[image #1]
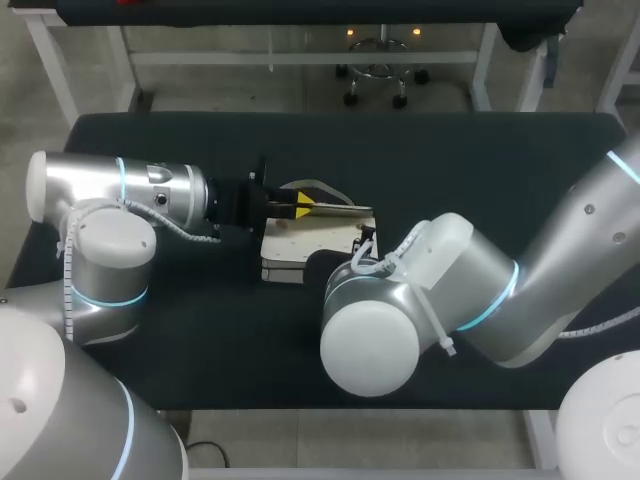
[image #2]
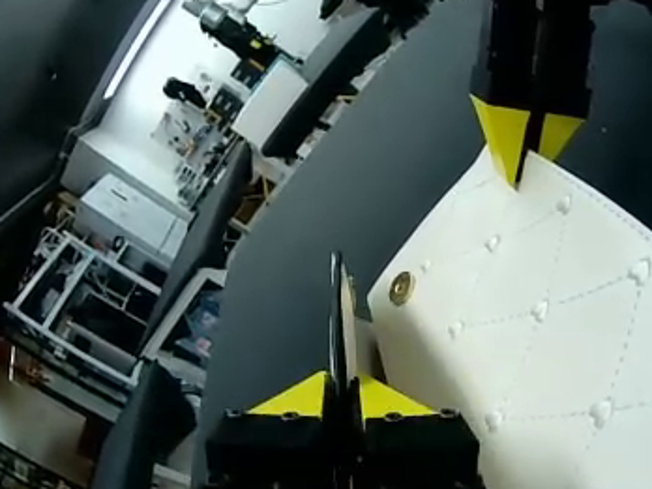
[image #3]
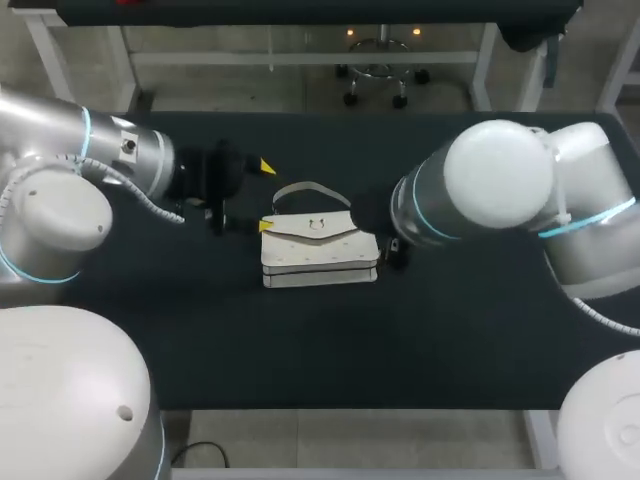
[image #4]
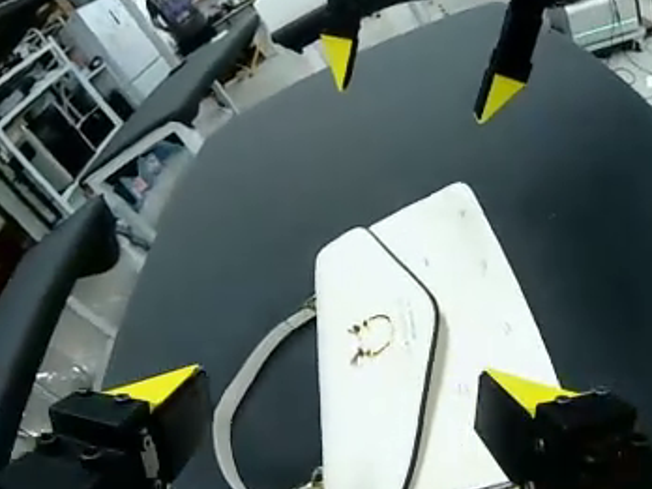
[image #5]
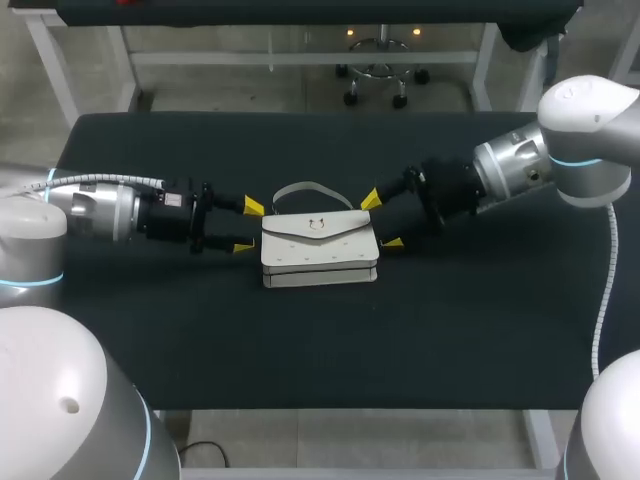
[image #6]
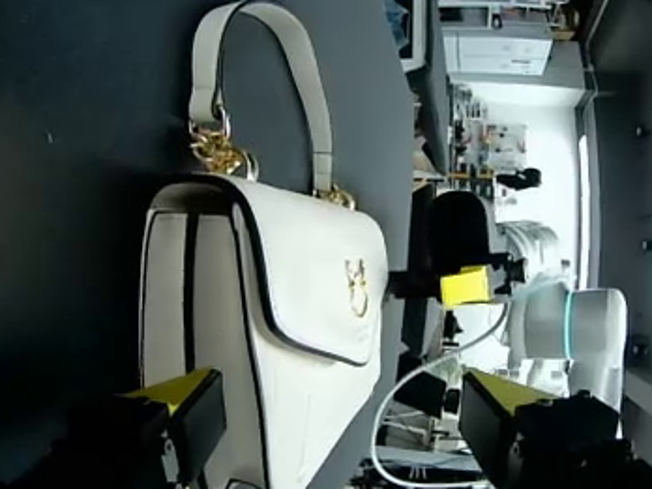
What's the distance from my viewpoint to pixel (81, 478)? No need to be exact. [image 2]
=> Roughly 12 feet
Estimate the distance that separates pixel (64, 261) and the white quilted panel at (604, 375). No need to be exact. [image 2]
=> Roughly 14 feet
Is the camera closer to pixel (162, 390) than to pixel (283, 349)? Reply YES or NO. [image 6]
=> YES
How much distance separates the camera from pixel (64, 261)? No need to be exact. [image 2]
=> Roughly 11 feet
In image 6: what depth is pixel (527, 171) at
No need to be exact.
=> Roughly 14 feet
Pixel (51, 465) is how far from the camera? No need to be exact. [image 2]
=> Roughly 11 feet
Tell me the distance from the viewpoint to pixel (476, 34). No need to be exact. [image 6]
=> Roughly 12 feet
